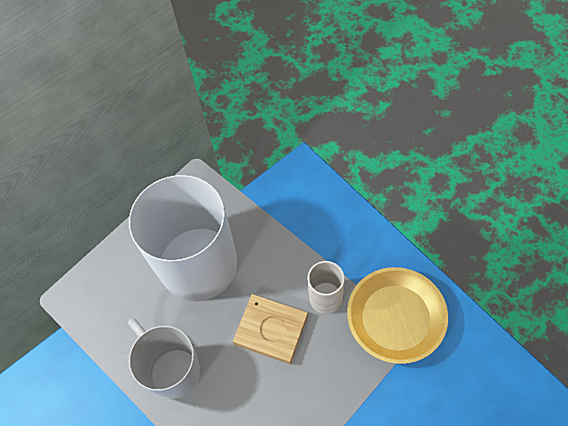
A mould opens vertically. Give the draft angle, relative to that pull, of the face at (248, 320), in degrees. About 90 degrees.
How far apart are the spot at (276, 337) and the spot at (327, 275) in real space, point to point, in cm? About 9.7 cm.
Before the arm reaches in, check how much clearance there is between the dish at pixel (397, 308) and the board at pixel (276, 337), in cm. About 4.8 cm.
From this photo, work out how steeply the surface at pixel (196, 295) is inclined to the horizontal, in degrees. About 88 degrees.
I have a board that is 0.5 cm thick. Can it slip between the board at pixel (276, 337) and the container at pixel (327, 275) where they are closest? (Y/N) Y.
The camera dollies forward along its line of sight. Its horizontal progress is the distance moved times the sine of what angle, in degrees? About 27 degrees.
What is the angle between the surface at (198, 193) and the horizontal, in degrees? About 90 degrees.
